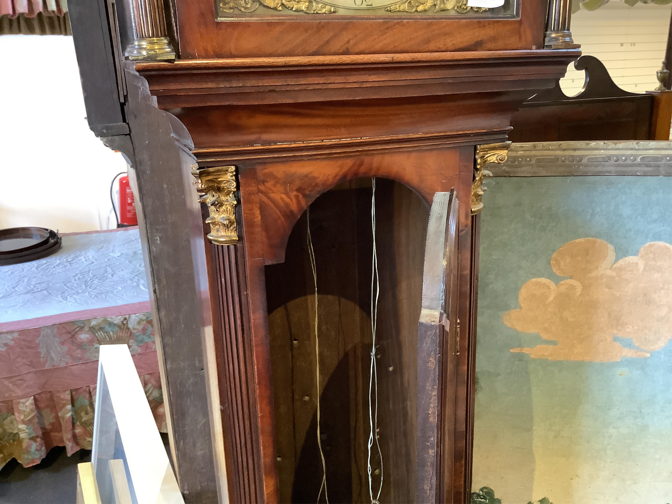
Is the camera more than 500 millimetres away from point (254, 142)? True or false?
true
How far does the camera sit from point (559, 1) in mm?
~922 millimetres
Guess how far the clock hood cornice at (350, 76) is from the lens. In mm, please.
~863 millimetres
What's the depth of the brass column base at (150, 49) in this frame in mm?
~790 millimetres
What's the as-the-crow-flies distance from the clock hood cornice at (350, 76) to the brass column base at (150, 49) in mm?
~213 millimetres
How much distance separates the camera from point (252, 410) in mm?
~1004 millimetres
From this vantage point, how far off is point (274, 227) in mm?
~932 millimetres
